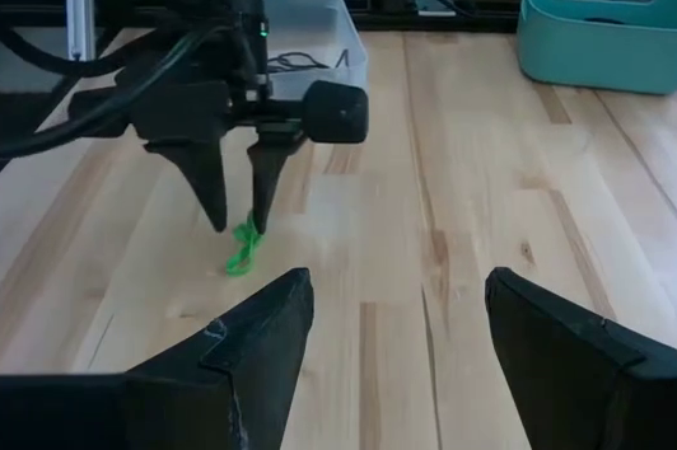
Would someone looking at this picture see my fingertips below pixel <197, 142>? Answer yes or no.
Yes
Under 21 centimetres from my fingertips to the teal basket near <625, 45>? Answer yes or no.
No
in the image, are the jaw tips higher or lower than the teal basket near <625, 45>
Lower
